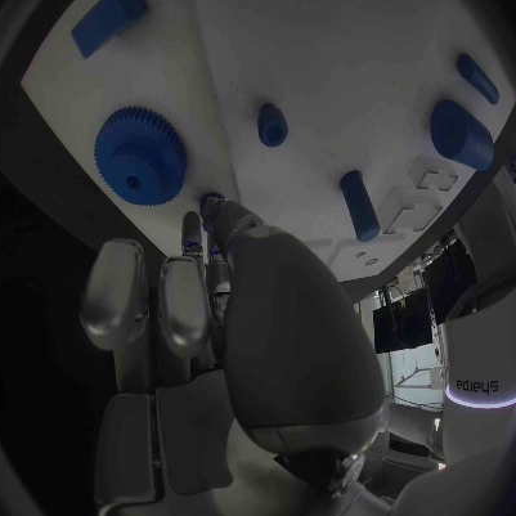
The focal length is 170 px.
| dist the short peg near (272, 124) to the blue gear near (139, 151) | 0.070m |
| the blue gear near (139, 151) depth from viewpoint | 0.076m |
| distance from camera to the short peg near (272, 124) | 0.062m |
